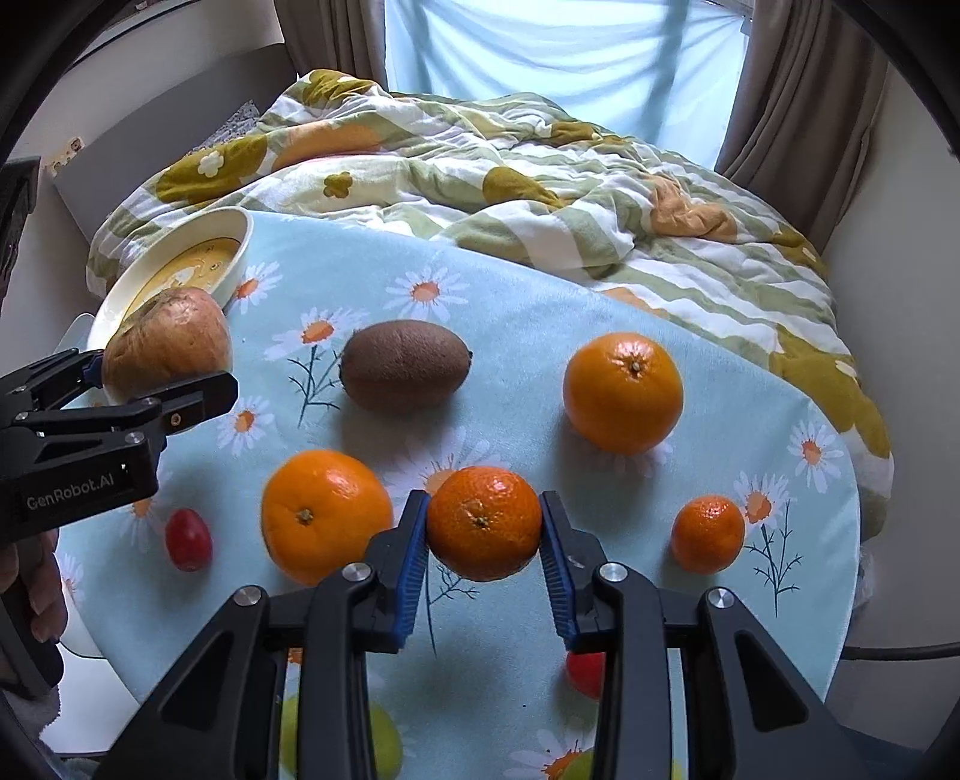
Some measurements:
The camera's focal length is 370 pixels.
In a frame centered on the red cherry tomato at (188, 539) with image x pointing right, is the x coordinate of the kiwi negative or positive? positive
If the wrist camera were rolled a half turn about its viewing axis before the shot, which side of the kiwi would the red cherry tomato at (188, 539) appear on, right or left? right
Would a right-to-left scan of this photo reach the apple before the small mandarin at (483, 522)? no
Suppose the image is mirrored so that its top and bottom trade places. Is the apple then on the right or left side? left
